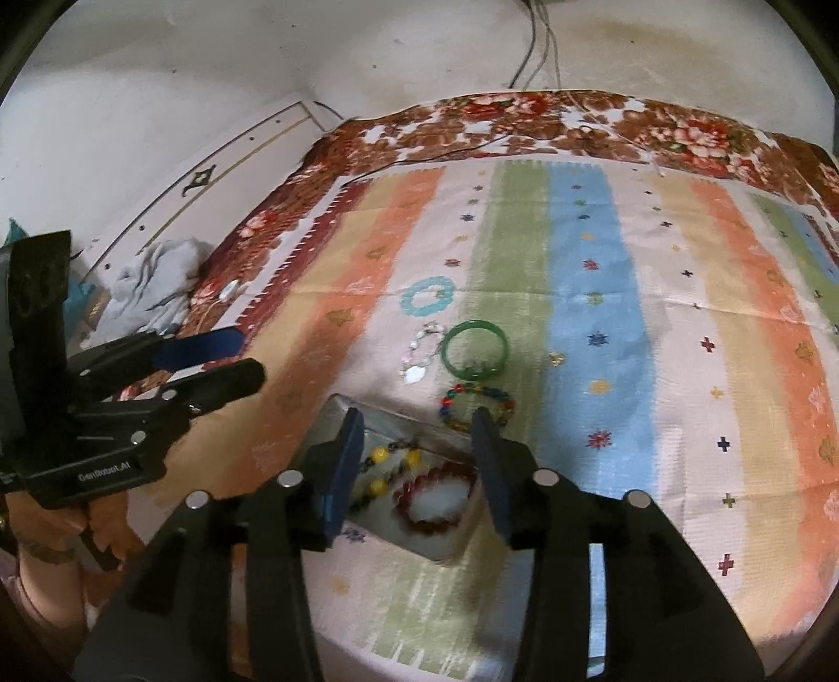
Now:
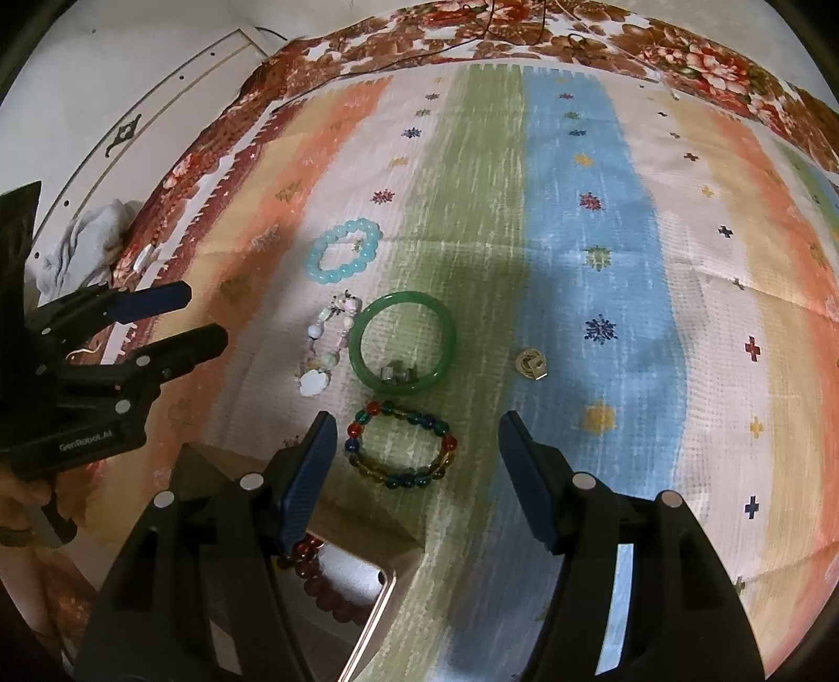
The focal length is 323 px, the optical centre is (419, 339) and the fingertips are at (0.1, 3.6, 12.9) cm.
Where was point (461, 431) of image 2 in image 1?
[515, 398]
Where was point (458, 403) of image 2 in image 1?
[513, 382]
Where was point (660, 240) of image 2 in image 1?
[637, 284]
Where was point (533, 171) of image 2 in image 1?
[554, 245]
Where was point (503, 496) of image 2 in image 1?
[545, 434]
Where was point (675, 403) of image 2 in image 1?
[647, 373]
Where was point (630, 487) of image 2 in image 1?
[623, 419]
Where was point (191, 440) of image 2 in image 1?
[301, 418]
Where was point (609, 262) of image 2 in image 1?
[602, 300]
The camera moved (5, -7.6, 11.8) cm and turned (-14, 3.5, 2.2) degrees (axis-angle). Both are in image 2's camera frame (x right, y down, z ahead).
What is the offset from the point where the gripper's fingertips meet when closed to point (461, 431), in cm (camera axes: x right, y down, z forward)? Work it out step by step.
In image 1: (515, 398)
Lens distortion: small
Corrected for the turn = (515, 398) rotated by (14, -3.5, -2.2) degrees = (493, 315)
Shift in y = 315 − 431 = -116 px
Pixels from centre = 315 − 339 = -24 px
Depth = (focal length × move down − pixels from centre × move ahead) / shift = (323 × (-7.6) − (-24) × 11.8) / (-116) = (-2454.8 − (-283.2)) / (-116) = -2171.6 / (-116) = 18.7 cm
Right of the camera ≈ 2.5 cm
Down from the camera ≈ 5.5 cm
Offset = (right, down, depth) − fingertips = (2.5, 5.5, 18.7) − (0.1, 3.6, 12.9) = (2.4, 1.9, 5.8) cm
Between the fingers? no
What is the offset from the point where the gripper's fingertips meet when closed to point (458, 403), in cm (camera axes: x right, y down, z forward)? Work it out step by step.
In image 1: (513, 382)
Lens distortion: small
Corrected for the turn = (513, 382) rotated by (14, -3.5, -2.2) degrees = (492, 299)
Shift in y = 299 − 403 = -104 px
Pixels from centre = 299 − 339 = -40 px
Depth = (focal length × move down − pixels from centre × move ahead) / shift = (323 × (-7.6) − (-40) × 11.8) / (-104) = (-2454.8 − (-472)) / (-104) = -1982.8 / (-104) = 19.1 cm
Right of the camera = (x − centre x) × depth / focal length = (458 − 419) × 19.1 / 323 = 2.3 cm
Down from the camera = (y − centre y) × depth / focal length = (403 − 339) × 19.1 / 323 = 3.8 cm
Offset = (right, down, depth) − fingertips = (2.3, 3.8, 19.1) − (0.1, 3.6, 12.9) = (2.2, 0.2, 6.2) cm
Between the fingers? no
